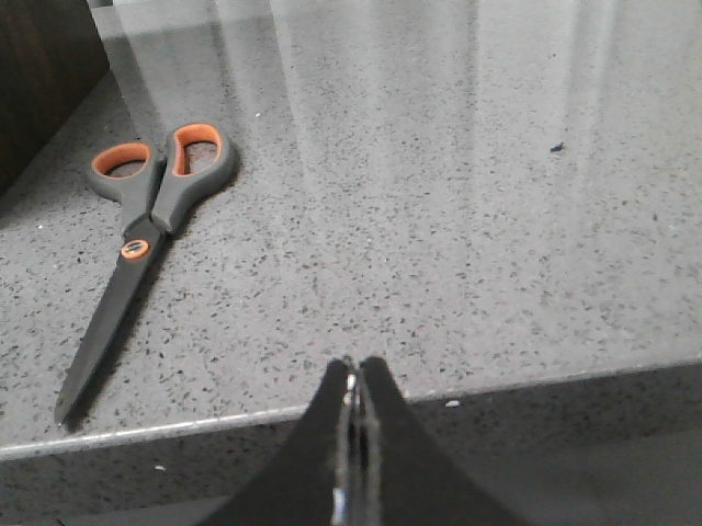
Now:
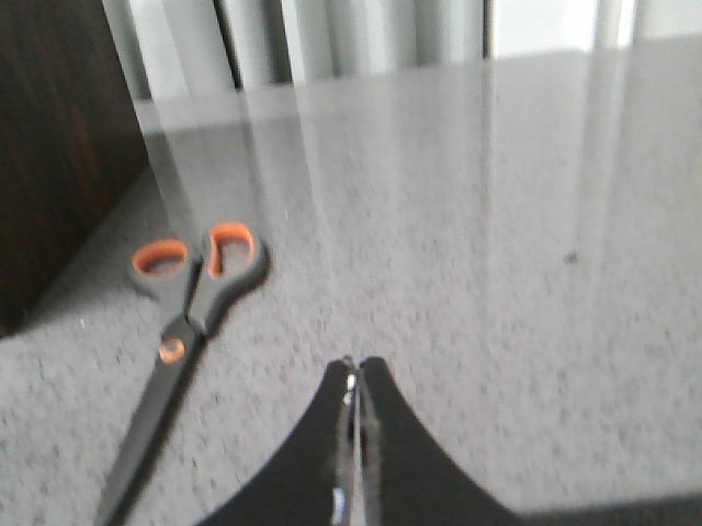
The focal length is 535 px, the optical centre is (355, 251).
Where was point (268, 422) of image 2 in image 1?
[238, 315]
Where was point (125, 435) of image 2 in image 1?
[86, 332]
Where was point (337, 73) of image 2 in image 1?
out of view
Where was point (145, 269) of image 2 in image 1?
[106, 172]
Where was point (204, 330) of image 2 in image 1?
[170, 229]
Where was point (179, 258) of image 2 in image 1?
[142, 160]
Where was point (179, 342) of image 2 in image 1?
[142, 242]
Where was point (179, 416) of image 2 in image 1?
[145, 313]
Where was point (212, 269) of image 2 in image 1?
[177, 170]
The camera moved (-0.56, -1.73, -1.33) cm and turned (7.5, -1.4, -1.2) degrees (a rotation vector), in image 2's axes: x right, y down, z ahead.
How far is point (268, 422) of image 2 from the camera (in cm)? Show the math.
Match in image 1: (238, 315)
Lens distortion: small
Corrected for the turn = (238, 315) rotated by (-7.5, 1.4, 1.2) degrees = (247, 385)
Disparity in y = 385 - 422 = -37 px
Pixels from centre = 385 - 251 = 134 px
Depth = (focal length * move down - pixels from centre * move ahead) / disparity = (535 * (-1.73) - 134 * (-1.33)) / (-37) = (-925.55 - (-178.22)) / (-37) = -747.33 / (-37) = 20.2 cm
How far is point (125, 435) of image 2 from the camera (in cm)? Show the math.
Match in image 1: (86, 332)
Lens distortion: small
Corrected for the turn = (86, 332) rotated by (-7.5, 1.4, 1.2) degrees = (93, 398)
Disparity in y = 398 - 435 = -37 px
Pixels from centre = 398 - 251 = 147 px
Depth = (focal length * move down - pixels from centre * move ahead) / disparity = (535 * (-1.73) - 147 * (-1.33)) / (-37) = (-925.55 - (-195.51)) / (-37) = -730.04 / (-37) = 19.7 cm
